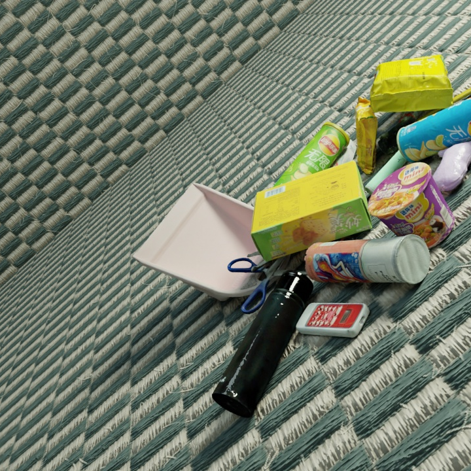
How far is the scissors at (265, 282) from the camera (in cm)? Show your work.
Edges: (228, 263), (297, 263)
Actual size across the view ≈ 12.9 cm
Size in the image = 297 − 228 = 69 px
Focal length ≈ 600 px
Distance = focal length × actual size ÷ size in the image = 600 × 12.9 ÷ 69 = 112.2 cm
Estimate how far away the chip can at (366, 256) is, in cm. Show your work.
Edges: (304, 258), (430, 258)
Actual size across the view ≈ 19.7 cm
Size in the image = 430 − 304 = 126 px
Distance = focal length × actual size ÷ size in the image = 600 × 19.7 ÷ 126 = 93.8 cm
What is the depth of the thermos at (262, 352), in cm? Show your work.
Edges: (302, 271), (228, 411)
Actual size across the view ≈ 25.5 cm
Size in the image = √((302 − 228)² + (411 − 271)²) = 158 px
Distance = focal length × actual size ÷ size in the image = 600 × 25.5 ÷ 158 = 96.8 cm
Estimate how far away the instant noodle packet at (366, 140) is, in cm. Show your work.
Edges: (365, 98), (367, 175)
Actual size across the view ≈ 15.6 cm
Size in the image = √((367 − 365)² + (175 − 98)²) = 77 px
Distance = focal length × actual size ÷ size in the image = 600 × 15.6 ÷ 77 = 121.6 cm
